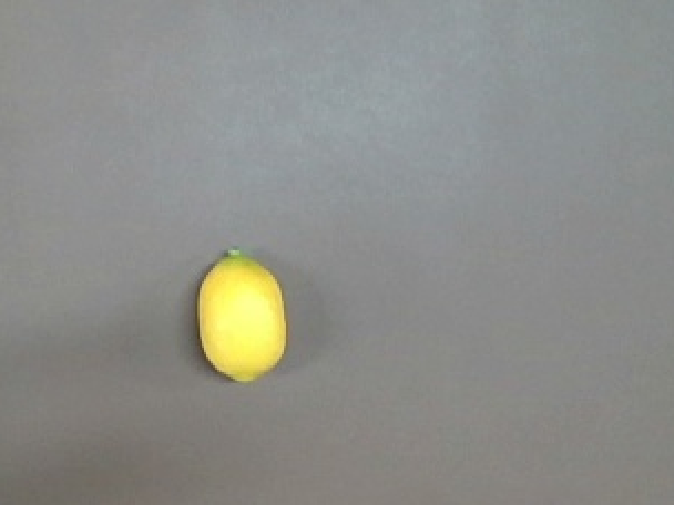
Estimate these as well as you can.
viewer distance to pixel <309, 244>: 63.0 cm
pixel <606, 397> camera distance: 66.7 cm
Euclidean distance pixel <167, 129> to pixel <309, 244>: 13.1 cm
pixel <659, 246> range from camera: 66.6 cm
3D distance between pixel <442, 83> and pixel <659, 246>: 20.0 cm
direct distance pixel <45, 344>–pixel <606, 397>: 41.9 cm
lens-to-pixel <167, 129> distance: 61.2 cm
pixel <655, 227> camera depth: 66.4 cm
